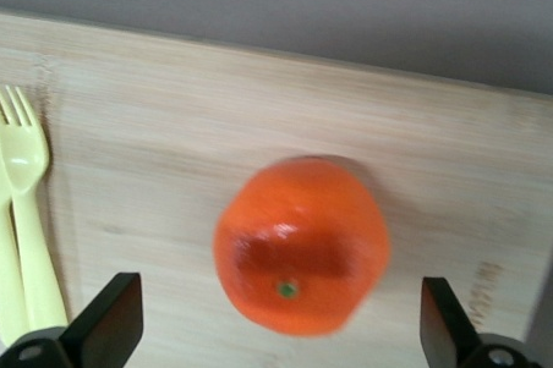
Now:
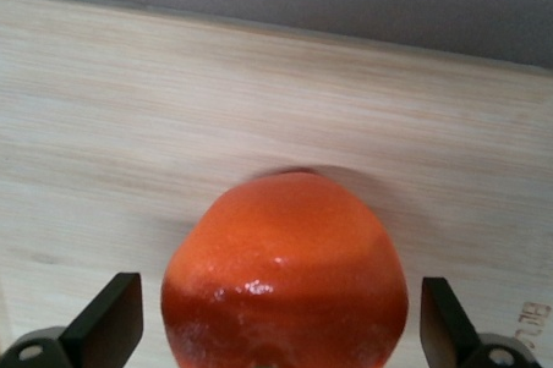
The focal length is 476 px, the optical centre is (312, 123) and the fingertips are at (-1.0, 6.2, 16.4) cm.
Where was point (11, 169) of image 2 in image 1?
[95, 158]
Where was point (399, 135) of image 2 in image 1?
[384, 132]
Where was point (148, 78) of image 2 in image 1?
[202, 90]
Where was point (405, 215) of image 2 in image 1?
[389, 193]
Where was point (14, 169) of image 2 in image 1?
[97, 158]
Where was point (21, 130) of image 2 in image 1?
[105, 128]
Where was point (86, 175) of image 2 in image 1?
[151, 163]
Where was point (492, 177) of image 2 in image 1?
[451, 164]
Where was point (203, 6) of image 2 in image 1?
[243, 39]
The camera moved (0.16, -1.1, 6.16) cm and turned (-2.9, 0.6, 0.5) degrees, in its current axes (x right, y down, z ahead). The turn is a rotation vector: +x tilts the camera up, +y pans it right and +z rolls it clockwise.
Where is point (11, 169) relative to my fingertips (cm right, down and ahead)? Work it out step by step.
Same point in image 1: (95, 158)
Lens distortion: small
Without the rotation = (95, 158) rotated by (2.9, -0.6, -0.5) degrees = (90, 136)
Shift in x = 90 - 11 = 79 px
Pixels from centre = 90 - 312 = -222 px
Depth = (focal length * move right - pixels from centre * move ahead) / shift = (476 * 0.16 - (-222) * 6.16) / 79 = (76.16 - (-1367.52)) / 79 = 1443.68 / 79 = 18.3 cm
Right of the camera: about -11.7 cm
Down from the camera: about 1.8 cm
Offset = (right, down, depth) - fingertips = (-11.7, 1.8, 18.3) - (-1.0, 6.2, 16.4) = (-10.7, -4.4, 1.9) cm
Is that point where the fingertips would close? no
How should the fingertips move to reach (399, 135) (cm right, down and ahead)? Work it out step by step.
Same point in image 1: (384, 132)
Lens distortion: small
Without the rotation = (384, 132) rotated by (2.9, -0.6, -0.5) degrees = (379, 107)
Shift in y = 107 - 135 = -28 px
Pixels from centre = 107 - 123 = -16 px
Depth = (focal length * move down - pixels from centre * move ahead) / shift = (476 * (-1.1) - (-16) * 6.16) / (-28) = (-523.6 - (-98.56)) / (-28) = -425.04 / (-28) = 15.2 cm
Right of the camera = (x - centre x) * depth / focal length = (399 - 312) * 15.2 / 476 = 2.8 cm
Down from the camera = (y - centre y) * depth / focal length = (135 - 123) * 15.2 / 476 = 0.4 cm
Offset = (right, down, depth) - fingertips = (2.8, 0.4, 15.2) - (-1.0, 6.2, 16.4) = (3.8, -5.8, -1.2) cm
Is that point where the fingertips would close? no
